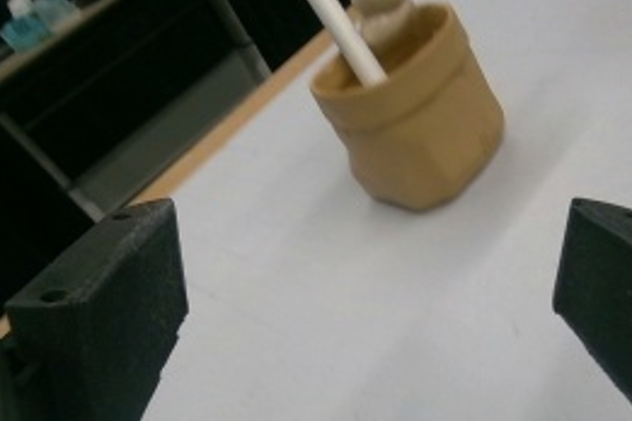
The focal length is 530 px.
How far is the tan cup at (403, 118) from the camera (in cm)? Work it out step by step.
Physical size ~ 7.5 cm
Edges: (346, 148), (484, 77)
Size in the image = sqrt((484 - 346)**2 + (148 - 77)**2) = 155 px
Depth = focal length * physical size / size in the image = 530 * 7.5 / 155 = 25.6 cm
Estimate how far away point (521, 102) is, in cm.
30.3
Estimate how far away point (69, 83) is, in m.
1.48
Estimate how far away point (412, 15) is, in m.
0.26
